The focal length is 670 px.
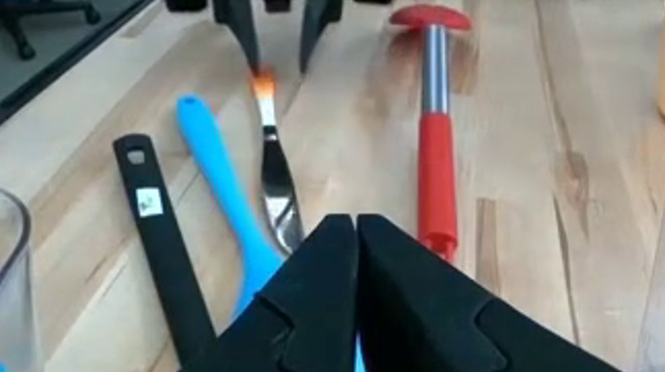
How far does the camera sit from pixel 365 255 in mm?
91

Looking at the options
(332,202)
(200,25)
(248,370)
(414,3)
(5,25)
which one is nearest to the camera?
(248,370)

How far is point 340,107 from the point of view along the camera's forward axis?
47.8cm

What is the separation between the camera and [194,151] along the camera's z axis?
41.8 cm

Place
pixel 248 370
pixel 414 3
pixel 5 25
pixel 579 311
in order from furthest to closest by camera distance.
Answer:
pixel 5 25 → pixel 414 3 → pixel 579 311 → pixel 248 370

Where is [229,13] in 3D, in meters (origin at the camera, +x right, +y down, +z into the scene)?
(-0.076, -0.127, 0.485)

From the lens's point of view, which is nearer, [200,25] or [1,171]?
[1,171]

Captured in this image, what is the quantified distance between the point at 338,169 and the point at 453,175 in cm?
7.0

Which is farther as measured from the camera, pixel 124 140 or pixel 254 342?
pixel 124 140

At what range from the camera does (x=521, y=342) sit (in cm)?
6.6

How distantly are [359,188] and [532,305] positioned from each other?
0.120 m

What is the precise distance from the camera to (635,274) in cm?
34.5

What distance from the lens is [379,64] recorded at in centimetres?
53.9

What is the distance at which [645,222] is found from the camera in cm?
37.7

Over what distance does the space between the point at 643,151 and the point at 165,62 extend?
356 millimetres

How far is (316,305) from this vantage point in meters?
0.075

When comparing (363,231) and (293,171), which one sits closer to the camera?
(363,231)

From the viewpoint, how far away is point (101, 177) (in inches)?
15.72

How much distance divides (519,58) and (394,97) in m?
0.129

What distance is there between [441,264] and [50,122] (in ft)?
1.383

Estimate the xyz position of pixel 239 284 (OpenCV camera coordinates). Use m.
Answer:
(-0.045, 0.047, 0.330)

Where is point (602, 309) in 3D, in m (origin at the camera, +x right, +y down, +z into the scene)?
(0.125, 0.057, 0.323)

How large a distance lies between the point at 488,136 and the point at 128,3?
0.390 meters
